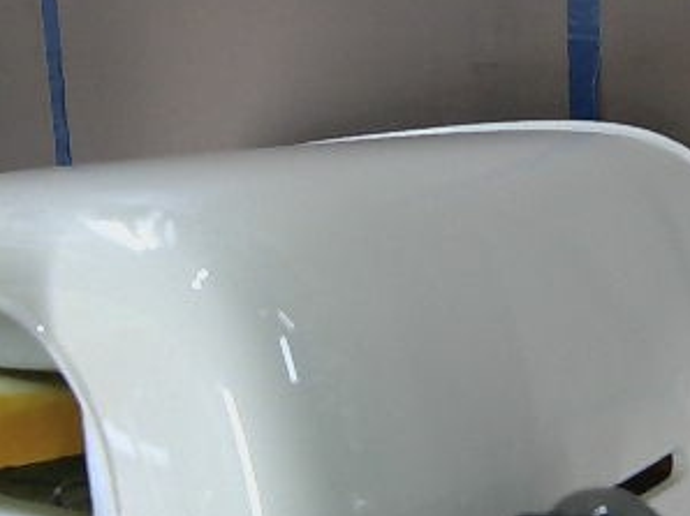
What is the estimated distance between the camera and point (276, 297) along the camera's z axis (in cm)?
15.1

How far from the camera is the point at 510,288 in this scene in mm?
173

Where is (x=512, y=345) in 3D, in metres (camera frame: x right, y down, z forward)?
(0.026, 0.014, 0.168)

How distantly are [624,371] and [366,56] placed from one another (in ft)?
0.57

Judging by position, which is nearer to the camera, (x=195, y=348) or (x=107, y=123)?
(x=195, y=348)

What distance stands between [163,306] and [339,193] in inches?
1.33

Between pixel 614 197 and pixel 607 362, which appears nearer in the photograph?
pixel 607 362

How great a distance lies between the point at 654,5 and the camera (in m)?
0.26

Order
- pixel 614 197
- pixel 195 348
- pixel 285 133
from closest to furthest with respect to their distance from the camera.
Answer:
pixel 195 348 → pixel 614 197 → pixel 285 133

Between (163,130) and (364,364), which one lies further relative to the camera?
(163,130)

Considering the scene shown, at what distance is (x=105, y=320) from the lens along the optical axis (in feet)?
0.53

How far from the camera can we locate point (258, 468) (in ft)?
0.47

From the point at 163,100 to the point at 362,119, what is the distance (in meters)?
0.10

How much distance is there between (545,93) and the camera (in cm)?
29.1

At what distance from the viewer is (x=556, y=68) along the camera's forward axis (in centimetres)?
28.7

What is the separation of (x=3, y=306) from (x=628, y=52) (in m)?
0.17

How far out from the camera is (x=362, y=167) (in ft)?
0.60

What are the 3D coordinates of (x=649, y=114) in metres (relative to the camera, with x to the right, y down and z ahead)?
(0.079, -0.037, 0.271)

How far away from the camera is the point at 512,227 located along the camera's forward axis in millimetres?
182

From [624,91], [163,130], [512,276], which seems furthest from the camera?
[163,130]

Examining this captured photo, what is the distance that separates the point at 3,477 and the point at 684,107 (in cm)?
17.7

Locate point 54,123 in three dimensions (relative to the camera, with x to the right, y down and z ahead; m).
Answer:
(-0.118, -0.055, 0.455)

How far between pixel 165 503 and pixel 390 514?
0.03m
